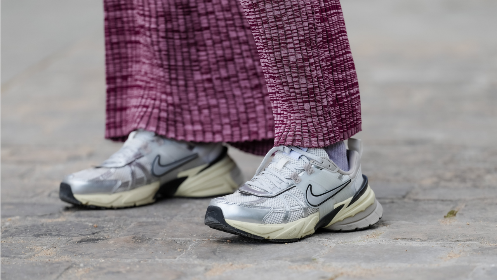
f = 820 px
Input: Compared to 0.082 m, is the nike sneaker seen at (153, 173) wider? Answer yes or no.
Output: Yes.
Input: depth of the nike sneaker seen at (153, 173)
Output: 121.1 cm.
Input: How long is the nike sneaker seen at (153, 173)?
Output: 26.0 cm.
